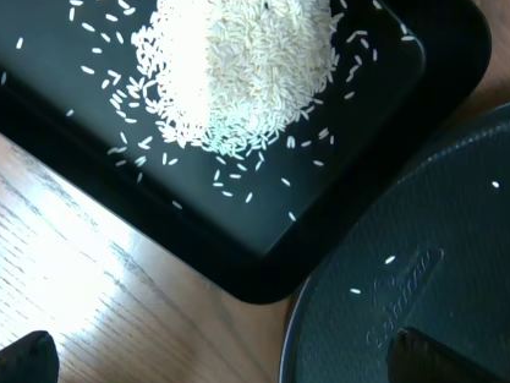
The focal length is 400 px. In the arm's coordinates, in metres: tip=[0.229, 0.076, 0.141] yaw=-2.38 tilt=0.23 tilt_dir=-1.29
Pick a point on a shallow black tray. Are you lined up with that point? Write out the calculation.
Shallow black tray: pixel (239, 240)
Where the gripper would land: (195, 203)
Offset right in the picture ≈ 0.027 m
Offset up in the picture ≈ -0.024 m
Picture right, in the arm's axes = (cos(yaw), sin(yaw)) = (cos(-2.38), sin(-2.38)) = (-0.724, -0.690)
Picture up, in the arm's axes = (-sin(yaw), cos(yaw)) = (0.690, -0.724)
Move = offset right · picture right + offset up · picture up = 0.027 · (-0.724, -0.690) + (-0.024) · (0.690, -0.724) = (-0.036, -0.001) m
New position = tip + move = (0.229, 0.076) + (-0.036, -0.001) = (0.193, 0.075) m
Length of the move = √((-0.036)² + (-0.001)²) = 0.036 m
Lined up (within 0.02 m)? 0.036 ≥ 0.02, so no
